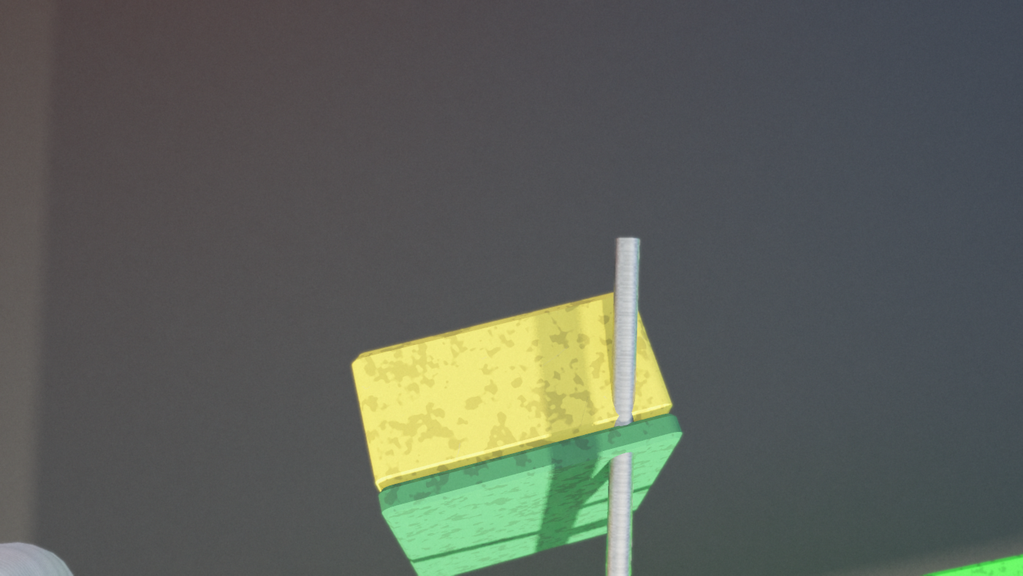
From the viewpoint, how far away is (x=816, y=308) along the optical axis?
4.881 ft

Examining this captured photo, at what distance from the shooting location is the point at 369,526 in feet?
4.329

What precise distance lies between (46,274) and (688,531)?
1.127 metres

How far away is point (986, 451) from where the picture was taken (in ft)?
4.538

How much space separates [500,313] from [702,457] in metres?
0.395

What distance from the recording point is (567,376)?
208 millimetres

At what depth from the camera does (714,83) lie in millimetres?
1693

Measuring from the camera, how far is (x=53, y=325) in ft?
4.773

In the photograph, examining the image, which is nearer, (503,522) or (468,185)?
(503,522)

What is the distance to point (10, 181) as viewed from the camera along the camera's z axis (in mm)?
1575

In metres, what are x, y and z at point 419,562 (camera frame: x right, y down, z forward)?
(-0.027, 0.079, 0.256)

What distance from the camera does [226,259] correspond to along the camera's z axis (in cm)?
151.2

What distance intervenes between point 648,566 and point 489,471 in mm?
1179

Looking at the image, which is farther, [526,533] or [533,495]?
[526,533]

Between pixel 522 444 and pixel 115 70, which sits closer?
pixel 522 444

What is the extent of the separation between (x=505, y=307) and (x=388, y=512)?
1285 mm

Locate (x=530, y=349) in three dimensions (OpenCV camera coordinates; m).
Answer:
(0.004, 0.015, 0.211)

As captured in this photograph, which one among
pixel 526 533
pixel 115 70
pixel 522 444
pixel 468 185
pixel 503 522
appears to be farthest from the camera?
pixel 115 70

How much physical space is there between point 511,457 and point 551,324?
34 mm

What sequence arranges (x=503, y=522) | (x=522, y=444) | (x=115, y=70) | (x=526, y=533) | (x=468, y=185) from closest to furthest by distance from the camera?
(x=522, y=444) → (x=503, y=522) → (x=526, y=533) → (x=468, y=185) → (x=115, y=70)

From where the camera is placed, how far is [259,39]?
5.659 feet

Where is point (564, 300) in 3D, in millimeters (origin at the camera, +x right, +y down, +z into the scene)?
(89, 20, 1488)
